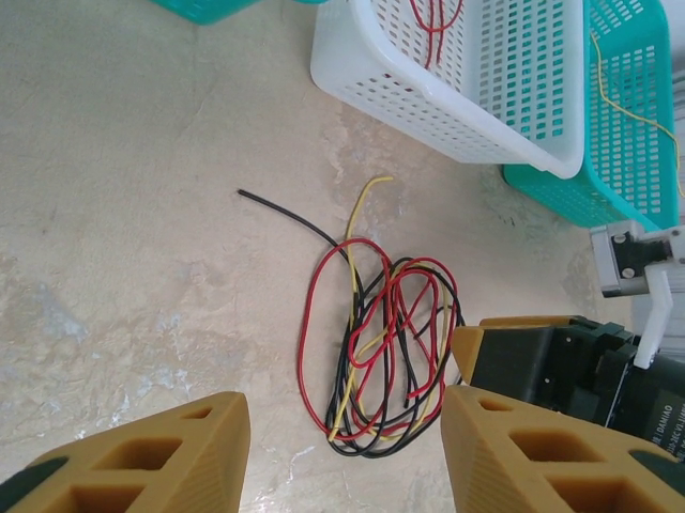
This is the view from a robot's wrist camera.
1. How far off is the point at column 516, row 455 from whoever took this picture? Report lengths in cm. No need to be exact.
6 cm
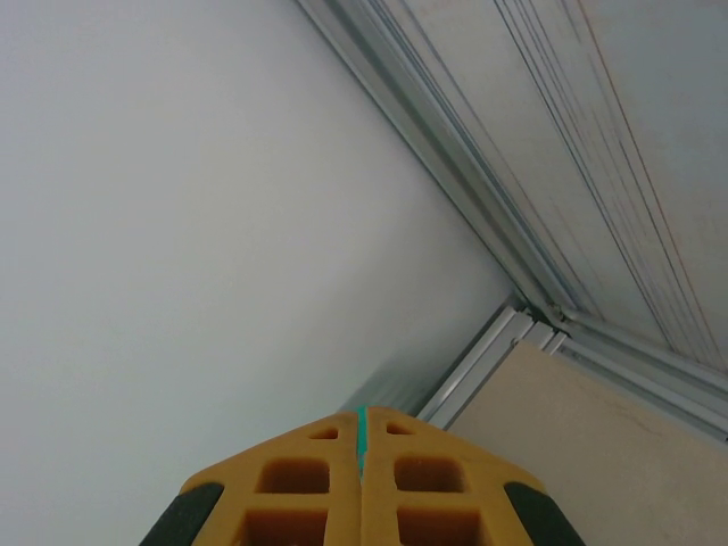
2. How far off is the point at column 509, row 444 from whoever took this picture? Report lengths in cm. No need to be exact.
43 cm
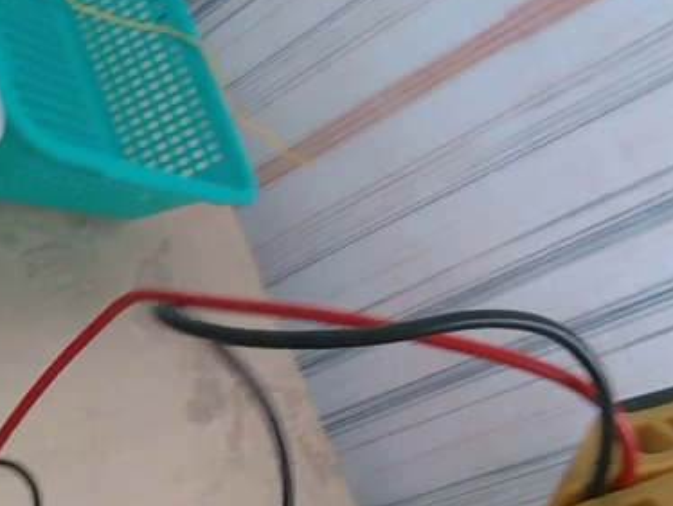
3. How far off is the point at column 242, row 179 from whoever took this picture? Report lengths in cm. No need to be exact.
57 cm
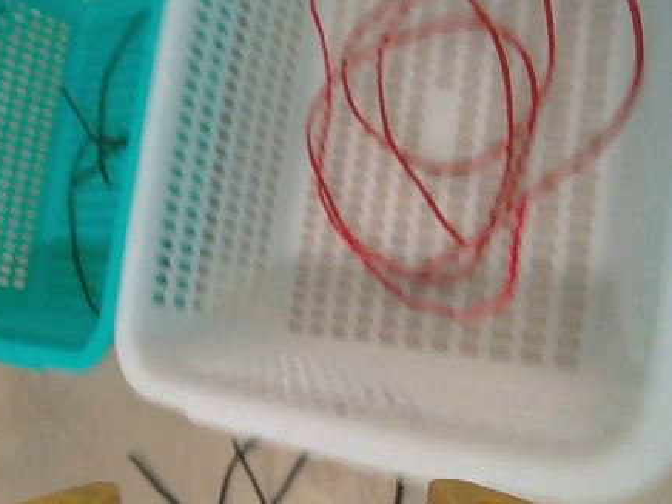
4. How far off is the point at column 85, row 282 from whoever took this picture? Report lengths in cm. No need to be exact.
49 cm
